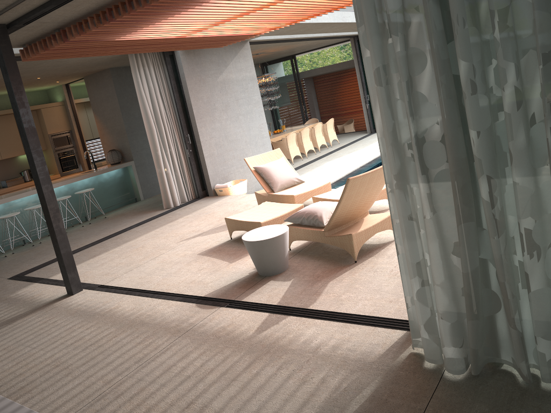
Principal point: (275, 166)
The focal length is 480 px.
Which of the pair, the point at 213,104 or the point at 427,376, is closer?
the point at 427,376

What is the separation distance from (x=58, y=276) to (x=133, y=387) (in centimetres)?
357

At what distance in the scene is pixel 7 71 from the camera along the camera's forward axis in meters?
4.86

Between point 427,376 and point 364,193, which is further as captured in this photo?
point 364,193

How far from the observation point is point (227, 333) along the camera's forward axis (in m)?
3.60

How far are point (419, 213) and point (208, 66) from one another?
24.8 ft

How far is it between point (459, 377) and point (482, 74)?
1.59 metres

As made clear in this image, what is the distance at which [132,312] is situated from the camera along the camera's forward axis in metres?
4.40

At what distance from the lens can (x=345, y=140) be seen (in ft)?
51.0

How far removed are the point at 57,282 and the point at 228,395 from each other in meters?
3.84

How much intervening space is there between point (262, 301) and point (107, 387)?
138 cm

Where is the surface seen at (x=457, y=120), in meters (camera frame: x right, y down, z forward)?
(0.87, -0.22, 2.29)

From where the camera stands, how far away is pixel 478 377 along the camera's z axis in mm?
2515

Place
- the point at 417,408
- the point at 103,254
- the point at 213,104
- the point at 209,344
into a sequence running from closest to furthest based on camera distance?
1. the point at 417,408
2. the point at 209,344
3. the point at 103,254
4. the point at 213,104

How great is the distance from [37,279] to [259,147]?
5.57 meters

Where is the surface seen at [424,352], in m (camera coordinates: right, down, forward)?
(0.85, 1.06, 2.70)

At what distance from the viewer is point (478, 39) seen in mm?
2158

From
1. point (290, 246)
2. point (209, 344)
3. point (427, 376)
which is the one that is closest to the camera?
point (427, 376)

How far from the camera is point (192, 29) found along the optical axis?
6542 mm

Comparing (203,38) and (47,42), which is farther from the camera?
(203,38)

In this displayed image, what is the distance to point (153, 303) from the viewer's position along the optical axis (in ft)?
14.8

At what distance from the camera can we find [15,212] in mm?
8267

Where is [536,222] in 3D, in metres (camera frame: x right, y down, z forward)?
(1.22, 0.26, 2.22)
